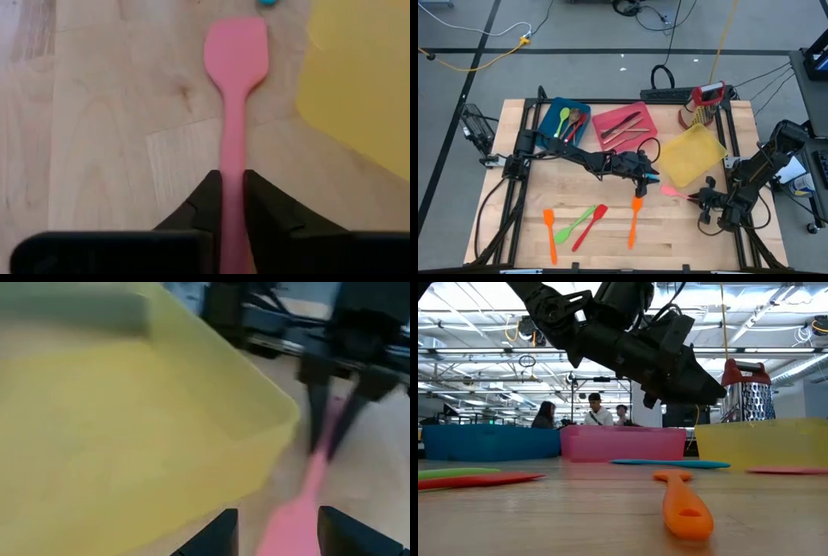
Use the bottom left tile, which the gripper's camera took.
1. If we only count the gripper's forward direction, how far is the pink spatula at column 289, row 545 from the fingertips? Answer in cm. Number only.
8.3
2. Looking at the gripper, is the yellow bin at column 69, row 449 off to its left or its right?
left
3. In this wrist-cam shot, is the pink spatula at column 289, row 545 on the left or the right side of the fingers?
right
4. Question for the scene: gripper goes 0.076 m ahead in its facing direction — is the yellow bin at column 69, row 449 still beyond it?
yep
